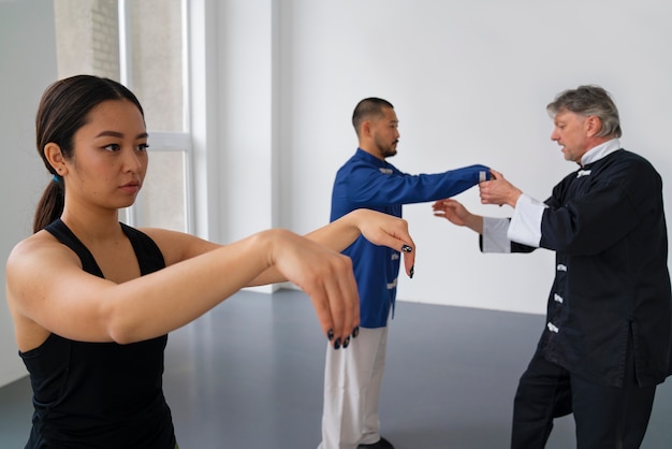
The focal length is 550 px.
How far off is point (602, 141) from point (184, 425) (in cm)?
238

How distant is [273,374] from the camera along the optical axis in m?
3.49

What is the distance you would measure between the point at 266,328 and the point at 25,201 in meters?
1.99

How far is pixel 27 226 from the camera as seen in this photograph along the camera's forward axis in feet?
10.9

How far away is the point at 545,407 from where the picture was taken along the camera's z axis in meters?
2.21

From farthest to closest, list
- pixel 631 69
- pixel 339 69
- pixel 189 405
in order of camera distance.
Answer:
1. pixel 339 69
2. pixel 631 69
3. pixel 189 405

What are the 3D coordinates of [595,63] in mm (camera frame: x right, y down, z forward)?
(2173, -1345, 4582)

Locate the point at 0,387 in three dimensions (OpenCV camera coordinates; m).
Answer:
(-2.01, 0.97, 3.28)

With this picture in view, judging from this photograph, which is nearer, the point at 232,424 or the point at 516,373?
the point at 232,424

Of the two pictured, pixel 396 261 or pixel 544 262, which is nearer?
pixel 396 261

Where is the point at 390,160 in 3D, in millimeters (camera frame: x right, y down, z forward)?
(517, -609, 5211)

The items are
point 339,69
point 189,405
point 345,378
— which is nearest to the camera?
point 345,378

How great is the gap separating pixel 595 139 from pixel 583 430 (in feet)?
3.59

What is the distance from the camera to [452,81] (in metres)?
4.96

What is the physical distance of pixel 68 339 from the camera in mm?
1007

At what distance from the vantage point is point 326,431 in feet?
8.10

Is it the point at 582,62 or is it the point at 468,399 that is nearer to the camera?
the point at 468,399

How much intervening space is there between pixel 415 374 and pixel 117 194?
282 centimetres

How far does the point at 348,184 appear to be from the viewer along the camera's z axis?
2.62 meters

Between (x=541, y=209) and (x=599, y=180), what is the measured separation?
0.74 ft

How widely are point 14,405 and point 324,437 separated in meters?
1.84

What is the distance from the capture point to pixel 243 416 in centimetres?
293

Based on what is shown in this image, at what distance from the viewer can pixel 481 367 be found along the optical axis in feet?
12.0
